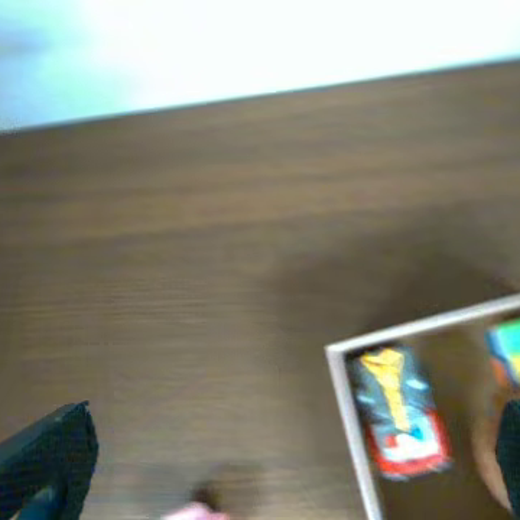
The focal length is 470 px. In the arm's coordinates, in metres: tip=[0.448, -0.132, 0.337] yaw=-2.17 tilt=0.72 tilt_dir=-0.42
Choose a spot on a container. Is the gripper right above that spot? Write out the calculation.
Container: pixel (441, 496)
Spot straight below the gripper: (355, 394)
Error right in the image ≈ 0.068 m
Error up in the image ≈ -0.084 m
Image right, in the arm's axes = (cos(yaw), sin(yaw)) = (cos(-2.17), sin(-2.17)) = (-0.564, -0.826)
Image up, in the arm's axes = (-sin(yaw), cos(yaw)) = (0.826, -0.564)
Move = error right × image right + error up × image up = 0.068 × (-0.564, -0.826) + (-0.084) × (0.826, -0.564) = (-0.108, -0.009) m
Goal = tip + move = (0.448, -0.132) + (-0.108, -0.009) = (0.340, -0.141) m
Distance to move = √((-0.108)² + (-0.009)²) = 0.108 m
Lined up (within 0.02 m)? 0.108 ≥ 0.02, so no
